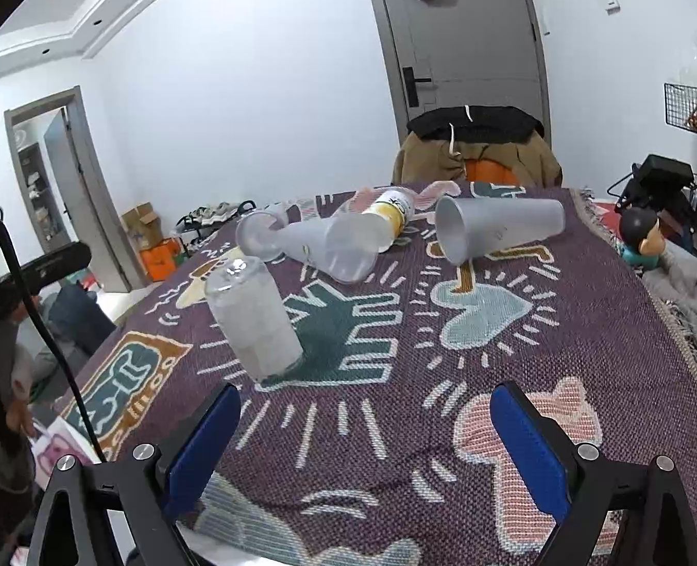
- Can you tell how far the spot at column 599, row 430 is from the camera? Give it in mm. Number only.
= 156
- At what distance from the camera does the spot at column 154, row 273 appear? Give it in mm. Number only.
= 2535
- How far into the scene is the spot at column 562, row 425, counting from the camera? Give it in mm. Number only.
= 171
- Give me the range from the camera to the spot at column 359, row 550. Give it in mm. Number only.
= 140
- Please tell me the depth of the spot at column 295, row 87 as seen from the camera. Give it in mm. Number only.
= 1606
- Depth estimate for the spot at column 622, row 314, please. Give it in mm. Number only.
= 231
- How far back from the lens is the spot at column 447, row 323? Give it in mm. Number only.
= 301
